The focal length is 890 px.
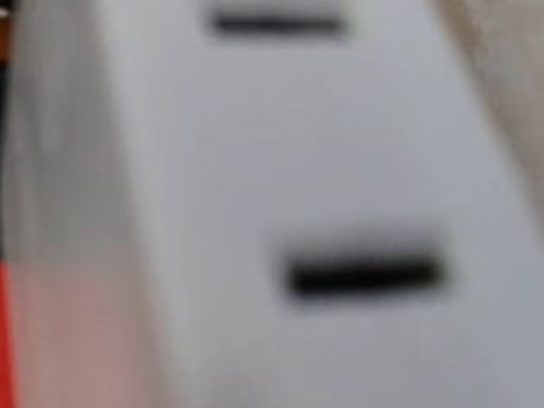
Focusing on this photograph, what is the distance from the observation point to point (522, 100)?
229 millimetres

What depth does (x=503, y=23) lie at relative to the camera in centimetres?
24.4

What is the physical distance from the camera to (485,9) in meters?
0.246

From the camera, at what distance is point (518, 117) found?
0.226 m

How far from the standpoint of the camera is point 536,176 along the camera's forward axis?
0.710 feet

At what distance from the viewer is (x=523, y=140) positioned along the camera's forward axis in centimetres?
22.2

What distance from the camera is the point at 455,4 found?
0.246 meters

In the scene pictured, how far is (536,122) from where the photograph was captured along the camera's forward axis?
0.225m
